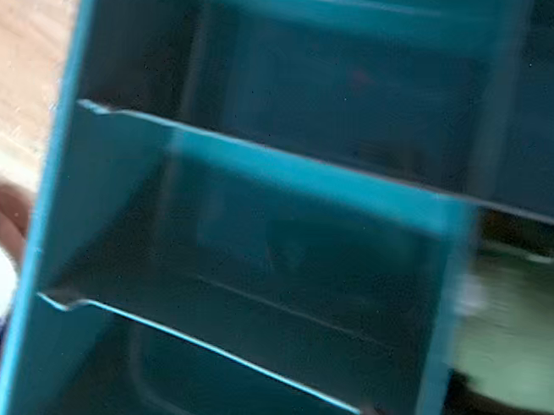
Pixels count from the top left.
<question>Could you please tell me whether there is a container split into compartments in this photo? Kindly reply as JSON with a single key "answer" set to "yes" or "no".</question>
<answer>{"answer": "yes"}</answer>
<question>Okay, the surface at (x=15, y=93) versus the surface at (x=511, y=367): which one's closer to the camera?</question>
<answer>surface at (x=511, y=367)</answer>
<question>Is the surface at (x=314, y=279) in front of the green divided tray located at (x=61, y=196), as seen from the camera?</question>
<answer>No.</answer>
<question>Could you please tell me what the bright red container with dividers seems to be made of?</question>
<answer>The container with dividers is actually teal rather than bright red, and it looks like plastic.</answer>
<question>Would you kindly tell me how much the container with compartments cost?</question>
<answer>Sorry, the photo can't show that.</answer>
